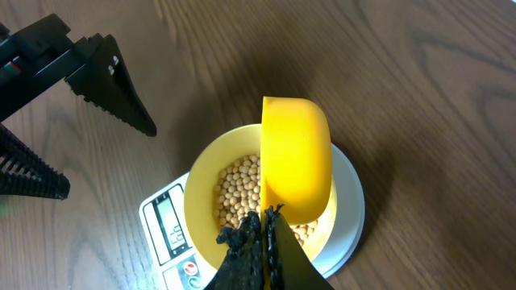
**Estimate how far from the lens the bowl located at (x=237, y=144) is. (Unit: millimeters)**
Its depth is about 228 mm.

**What would you say the width of the bright yellow scoop located at (x=296, y=143) is in millimeters?**
32 mm or so.

**In the real world, how long is the bright yellow scoop located at (x=296, y=143) in millimeters?**
Around 60 mm long.

**Which has the lower depth value, the scale located at (x=185, y=272) or the bright yellow scoop located at (x=296, y=143)?**
The bright yellow scoop is nearer the lens.

